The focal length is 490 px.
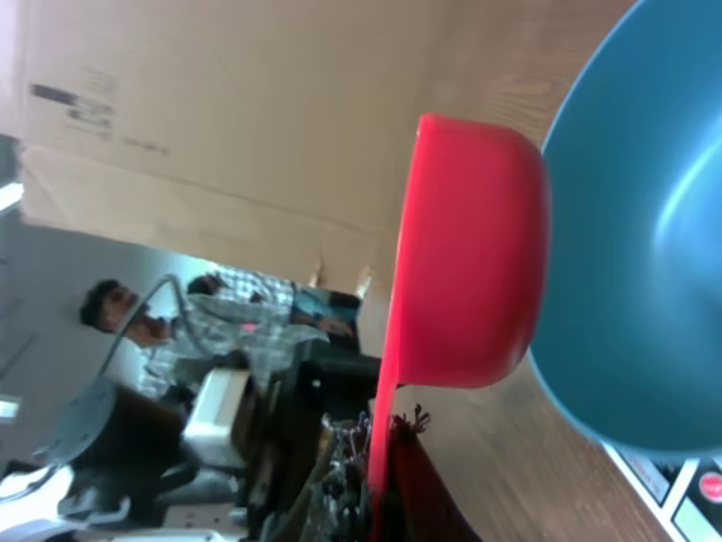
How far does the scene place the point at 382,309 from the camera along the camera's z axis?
86.1 cm

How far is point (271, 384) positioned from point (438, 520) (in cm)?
28.6

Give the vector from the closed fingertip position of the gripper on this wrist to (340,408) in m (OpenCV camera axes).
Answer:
(-0.019, 0.063, 0.253)

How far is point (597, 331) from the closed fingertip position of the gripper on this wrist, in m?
0.158

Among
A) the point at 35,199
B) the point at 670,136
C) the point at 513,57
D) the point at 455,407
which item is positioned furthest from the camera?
the point at 35,199

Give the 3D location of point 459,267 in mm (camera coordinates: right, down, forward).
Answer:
(18, -1, 88)

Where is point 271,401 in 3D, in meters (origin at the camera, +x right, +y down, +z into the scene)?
(-0.058, 0.085, 0.324)

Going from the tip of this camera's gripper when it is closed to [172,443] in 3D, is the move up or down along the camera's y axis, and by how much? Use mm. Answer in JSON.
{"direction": "down", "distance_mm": 78}

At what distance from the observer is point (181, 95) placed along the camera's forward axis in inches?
32.42

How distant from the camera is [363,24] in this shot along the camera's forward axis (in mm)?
804

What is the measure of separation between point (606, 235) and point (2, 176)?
3.124 m

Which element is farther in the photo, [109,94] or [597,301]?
[109,94]

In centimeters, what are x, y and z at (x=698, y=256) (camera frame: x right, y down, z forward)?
(15.0, -0.6, 20.8)

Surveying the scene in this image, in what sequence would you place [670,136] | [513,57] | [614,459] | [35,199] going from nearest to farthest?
[670,136], [614,459], [513,57], [35,199]

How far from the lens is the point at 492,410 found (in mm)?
422

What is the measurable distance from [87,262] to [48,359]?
0.843 meters

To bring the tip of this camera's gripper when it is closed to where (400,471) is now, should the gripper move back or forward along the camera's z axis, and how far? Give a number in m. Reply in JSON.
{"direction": "back", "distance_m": 0.024}

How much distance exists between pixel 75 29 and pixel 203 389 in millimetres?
737

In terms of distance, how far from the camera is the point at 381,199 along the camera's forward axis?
973 mm

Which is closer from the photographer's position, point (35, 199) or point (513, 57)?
point (513, 57)

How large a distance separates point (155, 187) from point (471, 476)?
2.431 ft

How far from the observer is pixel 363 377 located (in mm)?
337

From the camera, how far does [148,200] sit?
91.0 centimetres

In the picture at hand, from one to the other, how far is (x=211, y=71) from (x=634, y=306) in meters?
0.776

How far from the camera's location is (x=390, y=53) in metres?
0.833

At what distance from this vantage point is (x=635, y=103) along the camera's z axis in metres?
0.210

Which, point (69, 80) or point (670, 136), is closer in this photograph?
point (670, 136)
